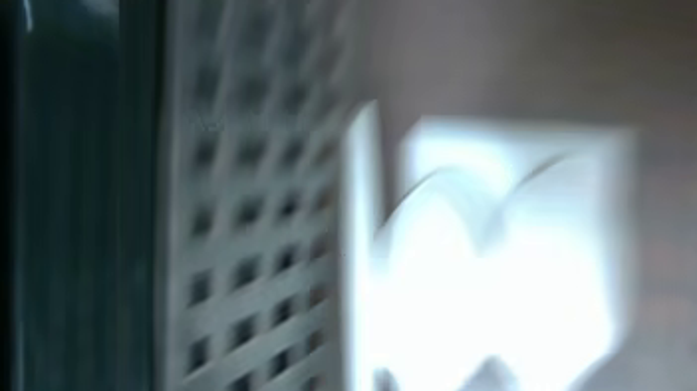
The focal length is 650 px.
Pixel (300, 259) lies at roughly 0.171 m from the camera.
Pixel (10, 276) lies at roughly 0.214 m from the camera.
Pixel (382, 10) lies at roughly 0.191 m from the camera.
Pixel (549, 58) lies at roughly 0.176 m from the camera.
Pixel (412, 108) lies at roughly 0.190 m from the camera.
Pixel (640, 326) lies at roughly 0.169 m from the camera.
